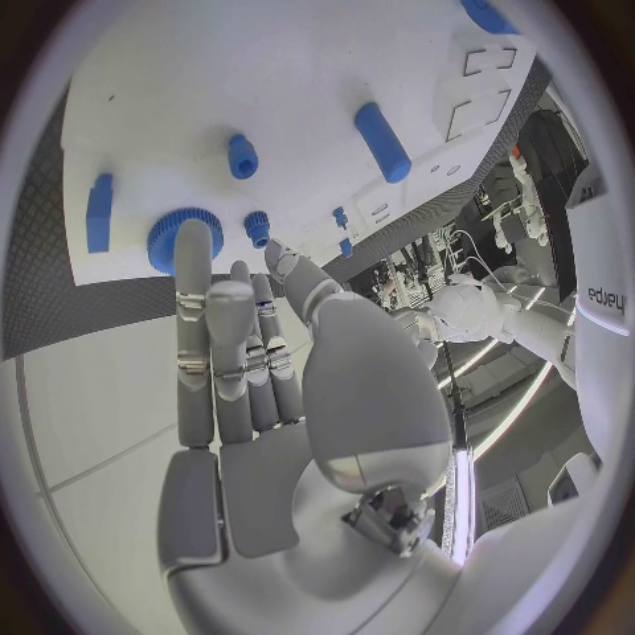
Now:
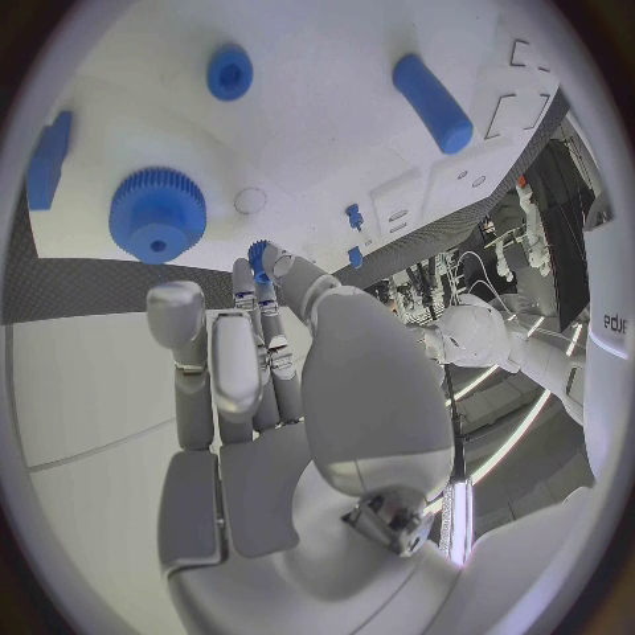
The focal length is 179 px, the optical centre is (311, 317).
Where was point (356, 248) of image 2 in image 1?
[346, 239]
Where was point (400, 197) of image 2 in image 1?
[379, 195]
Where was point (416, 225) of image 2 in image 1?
[399, 213]
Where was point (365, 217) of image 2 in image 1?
[350, 216]
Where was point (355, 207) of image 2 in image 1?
[340, 209]
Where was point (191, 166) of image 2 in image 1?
[211, 203]
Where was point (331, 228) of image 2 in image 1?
[321, 228]
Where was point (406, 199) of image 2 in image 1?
[385, 195]
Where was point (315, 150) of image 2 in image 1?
[302, 178]
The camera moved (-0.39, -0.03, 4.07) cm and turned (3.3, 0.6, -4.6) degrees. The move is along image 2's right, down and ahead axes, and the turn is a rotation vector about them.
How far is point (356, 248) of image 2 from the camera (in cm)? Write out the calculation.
Match in image 1: (346, 239)
Lens distortion: too large to triangulate
Estimated depth ~ 26.5 cm
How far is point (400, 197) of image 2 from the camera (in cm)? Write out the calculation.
Match in image 1: (379, 195)
Lens distortion: too large to triangulate
Estimated depth ~ 16.5 cm
